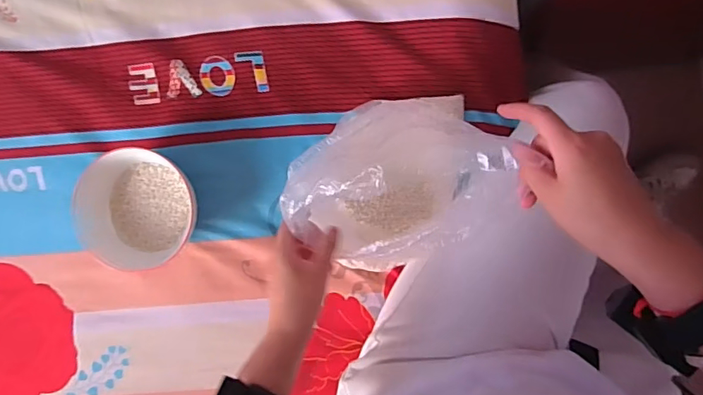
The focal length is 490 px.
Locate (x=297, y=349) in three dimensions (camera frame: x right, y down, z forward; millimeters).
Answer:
(-49, 137, 436)

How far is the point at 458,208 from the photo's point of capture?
1.570 ft

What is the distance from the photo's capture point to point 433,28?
0.579 m

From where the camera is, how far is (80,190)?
564 mm

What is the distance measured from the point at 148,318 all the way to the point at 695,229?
1.302 meters

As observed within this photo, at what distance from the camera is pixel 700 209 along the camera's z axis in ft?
4.025

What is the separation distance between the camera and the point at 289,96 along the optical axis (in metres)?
0.599

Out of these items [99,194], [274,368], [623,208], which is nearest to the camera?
[623,208]

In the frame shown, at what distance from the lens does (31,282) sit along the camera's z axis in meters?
0.620

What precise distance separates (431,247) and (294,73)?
0.272 m

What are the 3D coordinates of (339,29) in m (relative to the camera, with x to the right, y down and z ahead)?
(-0.015, -0.203, 0.588)

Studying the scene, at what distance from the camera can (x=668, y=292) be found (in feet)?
1.011

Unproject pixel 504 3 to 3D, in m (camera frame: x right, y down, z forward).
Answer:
(0.185, -0.235, 0.589)

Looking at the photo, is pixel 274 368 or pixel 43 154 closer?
pixel 274 368

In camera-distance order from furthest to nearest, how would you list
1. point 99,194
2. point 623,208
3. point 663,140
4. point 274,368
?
point 663,140
point 99,194
point 274,368
point 623,208

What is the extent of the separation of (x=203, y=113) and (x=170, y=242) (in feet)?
0.536

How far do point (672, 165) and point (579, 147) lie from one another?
1.020 m

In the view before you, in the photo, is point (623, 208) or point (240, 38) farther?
point (240, 38)

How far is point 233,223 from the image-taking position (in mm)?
592

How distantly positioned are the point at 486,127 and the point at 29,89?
56.6 centimetres

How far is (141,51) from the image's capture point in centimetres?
60.3

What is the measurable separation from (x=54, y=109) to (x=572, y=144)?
0.596 meters

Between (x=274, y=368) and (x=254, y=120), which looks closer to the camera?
(x=274, y=368)
